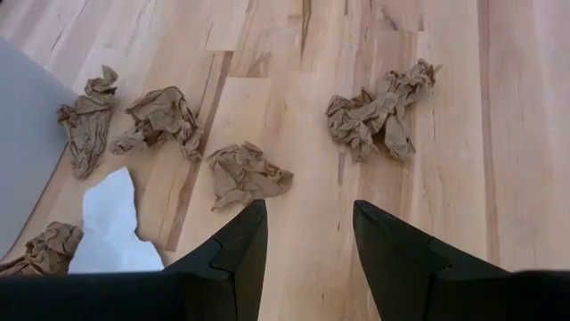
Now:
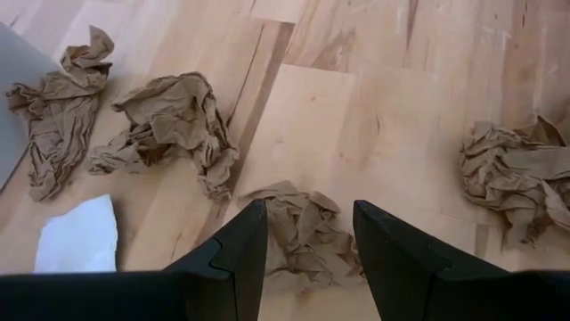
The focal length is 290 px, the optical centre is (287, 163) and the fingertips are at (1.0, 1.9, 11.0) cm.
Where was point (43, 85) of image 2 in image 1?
[76, 104]
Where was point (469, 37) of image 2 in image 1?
[336, 50]
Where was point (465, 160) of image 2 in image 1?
[328, 117]
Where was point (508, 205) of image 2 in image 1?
[349, 138]
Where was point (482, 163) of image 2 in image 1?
[336, 118]
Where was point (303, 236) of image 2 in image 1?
[244, 170]
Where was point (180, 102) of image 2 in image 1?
[165, 104]
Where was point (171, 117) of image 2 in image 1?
[161, 114]
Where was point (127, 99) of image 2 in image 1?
[134, 105]
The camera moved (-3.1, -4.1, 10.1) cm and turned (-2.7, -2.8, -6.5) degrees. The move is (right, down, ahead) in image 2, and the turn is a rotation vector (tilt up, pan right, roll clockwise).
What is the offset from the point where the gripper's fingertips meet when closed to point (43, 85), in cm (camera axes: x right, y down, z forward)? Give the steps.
Match in image 1: (76, 104)
Lens distortion: small
With the camera's turn undone = (76, 104) rotated by (2.7, 2.8, 6.5) degrees = (103, 69)
Disparity in x = 103 - 43 = 60 px
Pixels from centre = 103 - 287 = -184 px
Depth = (focal length * move right - pixels from centre * move ahead) / disparity = (290 * (-3.1) - (-184) * 10.1) / 60 = (-899 - (-1858.4)) / 60 = 959.4 / 60 = 16.0 cm
Right of the camera: about -13.7 cm
Down from the camera: about -4.4 cm
Offset = (right, down, depth) - fingertips = (-13.7, -4.4, 16.0) - (1.0, 1.9, 11.0) = (-14.7, -6.3, 5.0) cm
Would the fingertips close on that exact spot? no
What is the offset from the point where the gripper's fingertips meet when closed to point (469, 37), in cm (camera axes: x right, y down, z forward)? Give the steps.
Match in image 1: (336, 50)
Lens distortion: small
With the camera's turn undone = (336, 50) rotated by (2.7, 2.8, 6.5) degrees = (365, 40)
Disparity in x = 365 - 469 = -104 px
Pixels from centre = 365 - 287 = 78 px
Depth = (focal length * move right - pixels from centre * move ahead) / disparity = (290 * (-3.1) - 78 * 10.1) / (-104) = (-899 - 787.8) / (-104) = -1686.8 / (-104) = 16.2 cm
Right of the camera: about 10.4 cm
Down from the camera: about -7.1 cm
Offset = (right, down, depth) - fingertips = (10.4, -7.1, 16.2) - (1.0, 1.9, 11.0) = (9.4, -9.0, 5.2) cm
Would the fingertips close on that exact spot? no
